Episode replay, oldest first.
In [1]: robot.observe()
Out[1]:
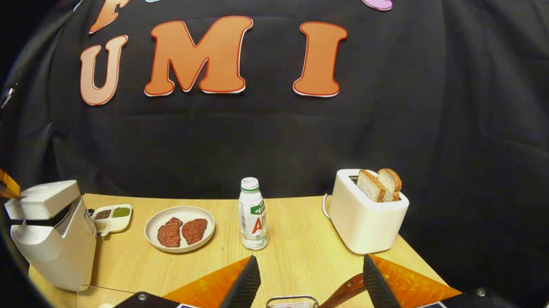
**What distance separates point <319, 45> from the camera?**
25.1 in

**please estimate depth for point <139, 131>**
26.4 in

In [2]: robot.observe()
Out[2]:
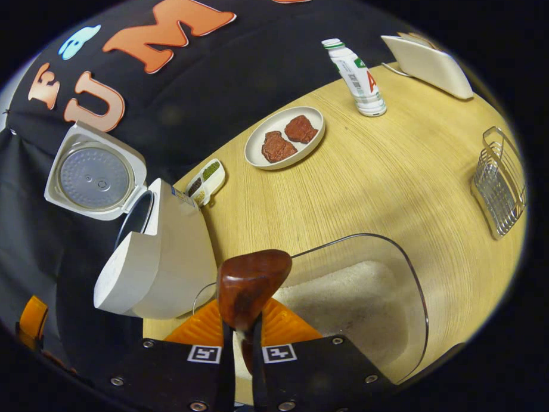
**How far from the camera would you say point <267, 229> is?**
12.6 in

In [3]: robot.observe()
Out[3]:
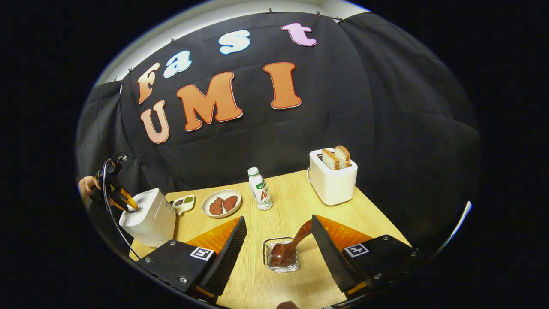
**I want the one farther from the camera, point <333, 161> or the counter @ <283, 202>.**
the counter @ <283, 202>

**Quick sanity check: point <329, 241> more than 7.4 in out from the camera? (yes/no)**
no

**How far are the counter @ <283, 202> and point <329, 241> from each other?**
18.6 in

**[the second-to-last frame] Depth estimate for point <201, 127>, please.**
22.9 in

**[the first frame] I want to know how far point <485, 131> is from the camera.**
19.2 in

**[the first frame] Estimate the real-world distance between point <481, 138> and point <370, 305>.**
28.2 in

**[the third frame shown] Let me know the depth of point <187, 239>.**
14.4 in

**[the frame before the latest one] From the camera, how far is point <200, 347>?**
2.3 in

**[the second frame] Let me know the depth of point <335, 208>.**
10.7 in

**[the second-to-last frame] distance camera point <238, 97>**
20.5 in

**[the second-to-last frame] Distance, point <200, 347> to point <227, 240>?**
12.2 in

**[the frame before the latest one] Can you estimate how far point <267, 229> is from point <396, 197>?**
8.4 in

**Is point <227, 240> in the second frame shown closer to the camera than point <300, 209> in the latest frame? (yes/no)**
yes

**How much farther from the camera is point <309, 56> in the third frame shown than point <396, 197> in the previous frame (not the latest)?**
13.1 in

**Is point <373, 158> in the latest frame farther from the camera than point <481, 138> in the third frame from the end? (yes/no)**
yes

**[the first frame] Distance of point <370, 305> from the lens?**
11.2 in

